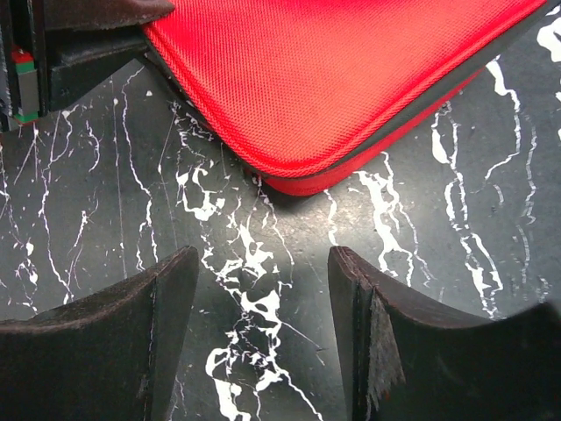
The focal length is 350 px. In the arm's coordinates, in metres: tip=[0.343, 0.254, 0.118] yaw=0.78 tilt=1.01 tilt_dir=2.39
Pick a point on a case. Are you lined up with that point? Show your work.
Case: pixel (308, 85)
Going straight down, the gripper lands at: (276, 255)
Gap right in the picture ≈ 0.021 m
Gap up in the picture ≈ 0.081 m
Picture right, in the arm's axes = (cos(yaw), sin(yaw)) = (cos(0.78), sin(0.78)) = (0.711, 0.703)
Picture up, in the arm's axes = (-sin(yaw), cos(yaw)) = (-0.703, 0.711)
Move = gap right · picture right + gap up · picture up = 0.021 · (0.711, 0.703) + 0.081 · (-0.703, 0.711) = (-0.042, 0.072) m
Target = tip + move = (0.343, 0.254) + (-0.042, 0.072) = (0.301, 0.326) m
Length of the move = √((-0.042)² + 0.072²) = 0.083 m
Lined up (within 0.02 m)? 0.083 ≥ 0.02, so no
